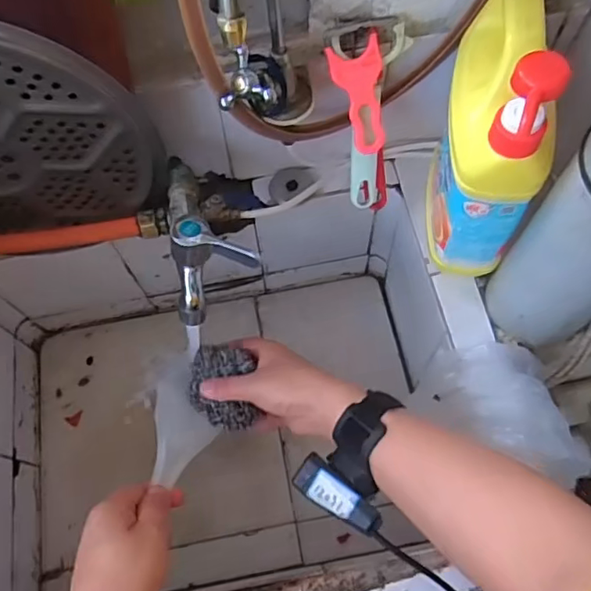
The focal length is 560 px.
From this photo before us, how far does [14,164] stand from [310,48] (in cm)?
25.9

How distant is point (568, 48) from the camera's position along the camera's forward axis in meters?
0.502

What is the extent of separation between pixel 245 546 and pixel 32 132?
1.636ft

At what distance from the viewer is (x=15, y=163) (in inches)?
17.51

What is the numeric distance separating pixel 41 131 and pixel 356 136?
0.825 ft

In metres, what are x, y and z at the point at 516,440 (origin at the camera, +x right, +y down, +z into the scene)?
(0.178, 0.117, 0.454)

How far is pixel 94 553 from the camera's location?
35.7cm

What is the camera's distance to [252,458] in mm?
687

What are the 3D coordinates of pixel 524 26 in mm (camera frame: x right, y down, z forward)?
(146, -171, 360)

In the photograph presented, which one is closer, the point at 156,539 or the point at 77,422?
the point at 156,539

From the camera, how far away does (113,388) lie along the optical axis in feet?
2.414

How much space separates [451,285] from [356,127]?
0.181 meters

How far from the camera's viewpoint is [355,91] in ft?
1.497

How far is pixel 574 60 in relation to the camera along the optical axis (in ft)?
1.647

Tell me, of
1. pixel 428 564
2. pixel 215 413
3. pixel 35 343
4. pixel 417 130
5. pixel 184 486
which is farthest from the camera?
pixel 35 343

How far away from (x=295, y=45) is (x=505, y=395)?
13.39 inches

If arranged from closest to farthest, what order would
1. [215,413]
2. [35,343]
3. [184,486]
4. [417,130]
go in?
[215,413]
[417,130]
[184,486]
[35,343]

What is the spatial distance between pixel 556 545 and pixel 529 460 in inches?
5.56

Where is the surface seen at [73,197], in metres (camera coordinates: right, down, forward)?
(-0.197, -0.087, 0.493)

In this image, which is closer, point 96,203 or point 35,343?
point 96,203

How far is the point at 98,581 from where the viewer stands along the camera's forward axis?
34.3 cm

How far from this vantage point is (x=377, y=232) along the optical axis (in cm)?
67.7

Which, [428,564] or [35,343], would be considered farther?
[35,343]
